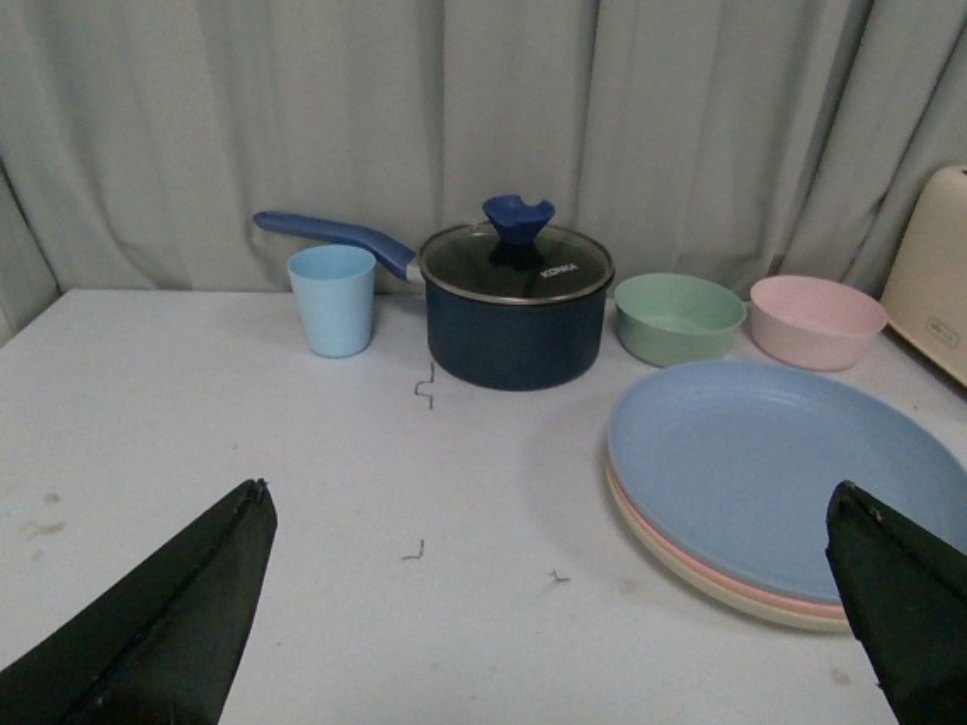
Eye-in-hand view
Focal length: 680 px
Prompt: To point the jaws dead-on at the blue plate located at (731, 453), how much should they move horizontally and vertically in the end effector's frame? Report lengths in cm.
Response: 17.8 right; 24.6 down

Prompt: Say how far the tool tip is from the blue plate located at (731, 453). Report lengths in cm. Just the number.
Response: 43.3

